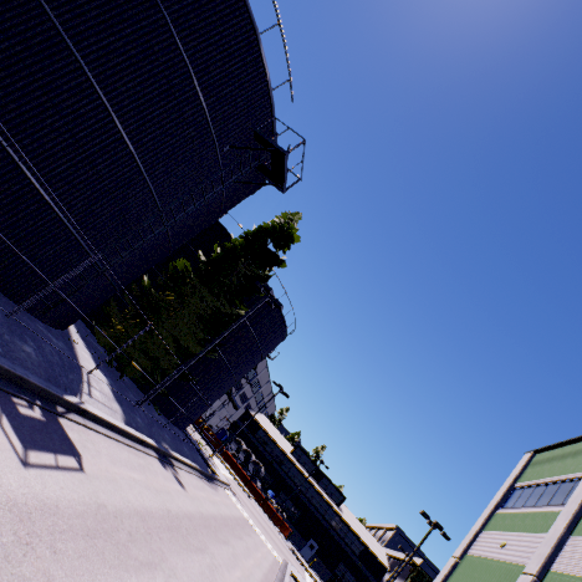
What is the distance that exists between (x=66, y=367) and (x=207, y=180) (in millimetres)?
8624

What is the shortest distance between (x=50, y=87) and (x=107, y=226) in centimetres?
471

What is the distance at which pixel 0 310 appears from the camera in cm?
1093

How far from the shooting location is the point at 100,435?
1147cm

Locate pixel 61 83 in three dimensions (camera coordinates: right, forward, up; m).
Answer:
(-6.65, 10.80, 5.99)

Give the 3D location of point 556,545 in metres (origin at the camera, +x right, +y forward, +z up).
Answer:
(9.46, 15.47, -9.11)

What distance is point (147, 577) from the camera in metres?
7.64

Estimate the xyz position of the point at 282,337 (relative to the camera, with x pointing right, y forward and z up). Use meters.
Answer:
(-0.91, 36.59, -4.18)

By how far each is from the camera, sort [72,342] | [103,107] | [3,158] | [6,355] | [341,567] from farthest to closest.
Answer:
[341,567] > [72,342] > [103,107] > [3,158] > [6,355]

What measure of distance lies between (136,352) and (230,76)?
50.7 ft

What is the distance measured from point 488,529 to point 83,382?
70.5 feet

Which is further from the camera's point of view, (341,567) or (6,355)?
(341,567)

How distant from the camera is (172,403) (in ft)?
97.0

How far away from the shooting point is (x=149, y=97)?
12450 mm

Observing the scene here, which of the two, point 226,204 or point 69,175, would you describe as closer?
point 69,175

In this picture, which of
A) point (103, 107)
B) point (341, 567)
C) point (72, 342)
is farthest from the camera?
point (341, 567)

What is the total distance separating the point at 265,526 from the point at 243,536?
68.7 ft

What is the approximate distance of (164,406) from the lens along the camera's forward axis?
29197 mm

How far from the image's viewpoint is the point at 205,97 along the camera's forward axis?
13.7 meters

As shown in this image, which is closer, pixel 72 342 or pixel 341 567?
pixel 72 342

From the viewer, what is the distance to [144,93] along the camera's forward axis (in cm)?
1229

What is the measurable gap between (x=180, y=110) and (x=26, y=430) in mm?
10849

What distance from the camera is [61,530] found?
6044 millimetres
